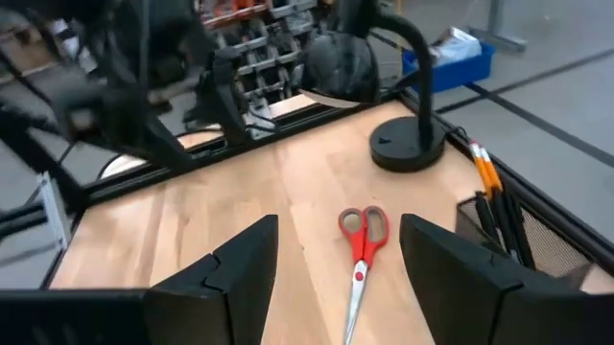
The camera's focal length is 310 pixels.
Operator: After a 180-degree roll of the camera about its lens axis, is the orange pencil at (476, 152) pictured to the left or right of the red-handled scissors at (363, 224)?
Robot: Left
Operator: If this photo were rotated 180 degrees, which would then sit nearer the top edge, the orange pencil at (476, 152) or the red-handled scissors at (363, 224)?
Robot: The red-handled scissors
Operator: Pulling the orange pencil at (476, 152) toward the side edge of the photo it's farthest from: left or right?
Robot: Left
